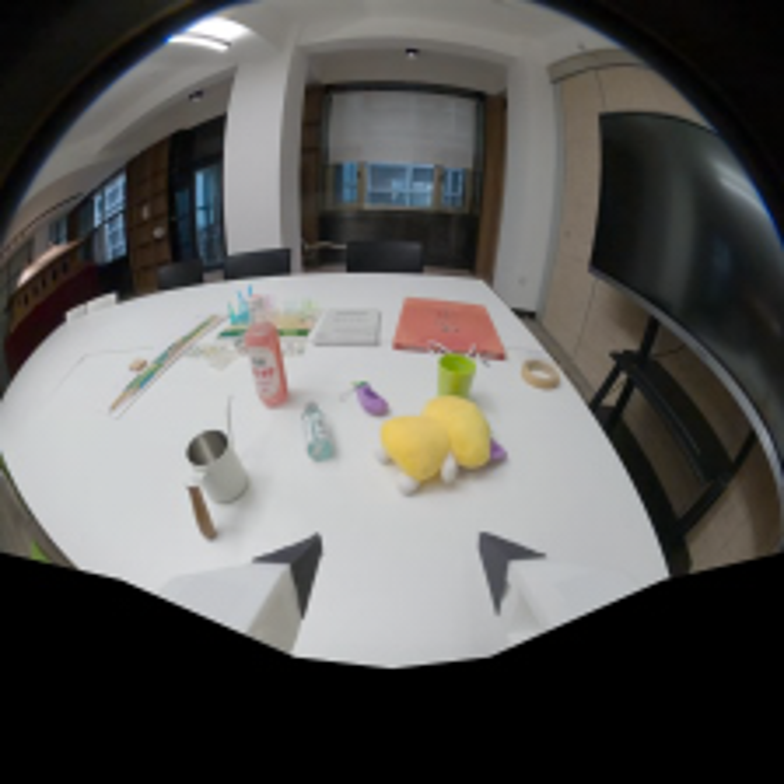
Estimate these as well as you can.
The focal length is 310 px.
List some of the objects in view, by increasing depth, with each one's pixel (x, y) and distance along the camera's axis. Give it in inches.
- yellow plush toy: [449, 435]; 17.0 in
- clear plastic bottle: [316, 435]; 18.3 in
- pink bottle: [264, 351]; 19.7 in
- green cup: [456, 372]; 21.0 in
- purple toy eggplant: [365, 393]; 22.7 in
- tape roll: [544, 376]; 27.1 in
- gray notebook: [341, 327]; 33.6 in
- red folder: [421, 323]; 34.8 in
- black chair: [257, 264]; 62.6 in
- black chair: [362, 257]; 68.9 in
- black chair: [187, 274]; 70.8 in

